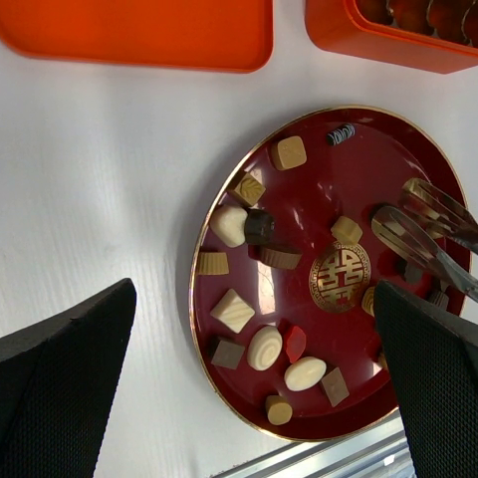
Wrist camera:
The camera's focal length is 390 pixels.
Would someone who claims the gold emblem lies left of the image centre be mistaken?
yes

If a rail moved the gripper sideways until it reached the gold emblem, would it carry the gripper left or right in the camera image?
right

